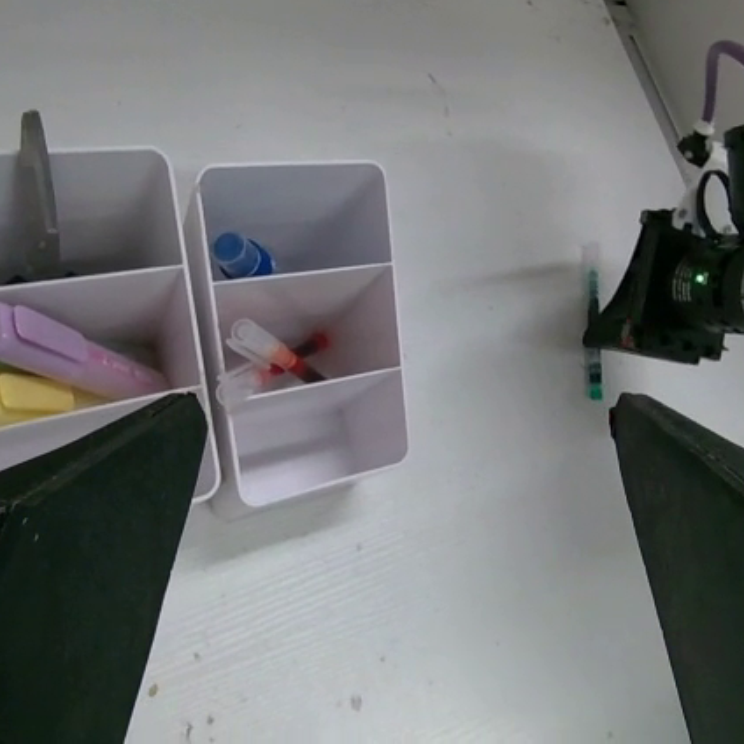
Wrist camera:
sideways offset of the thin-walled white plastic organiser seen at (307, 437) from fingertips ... Left: 7.0 cm.
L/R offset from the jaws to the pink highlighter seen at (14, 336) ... Left: 15.5 cm.
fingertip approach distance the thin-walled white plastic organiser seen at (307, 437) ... 13.1 cm.
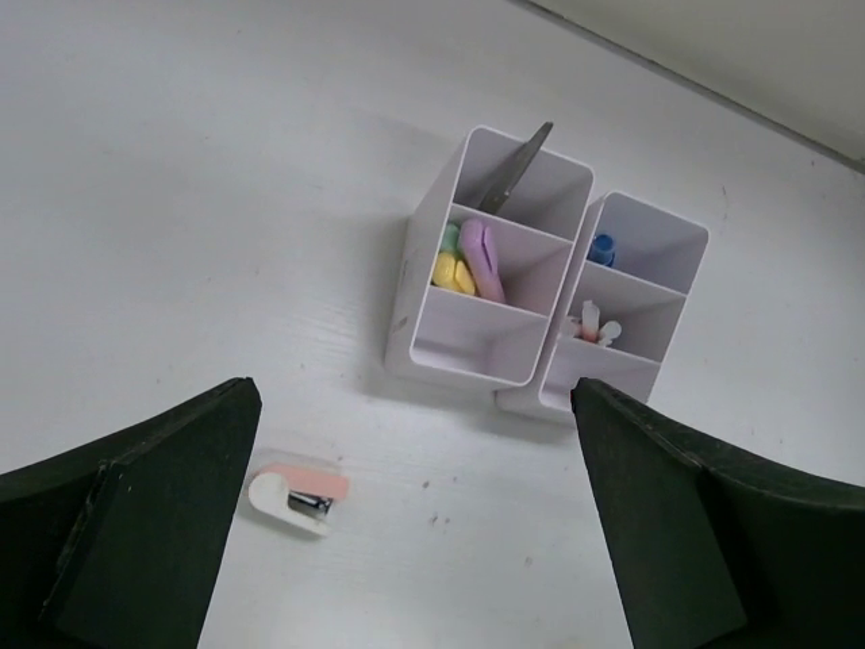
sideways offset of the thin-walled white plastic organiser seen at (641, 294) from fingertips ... Right: 16.3 cm.
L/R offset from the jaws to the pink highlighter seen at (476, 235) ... Right: 3.2 cm.
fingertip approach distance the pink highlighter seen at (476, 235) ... 17.7 cm.
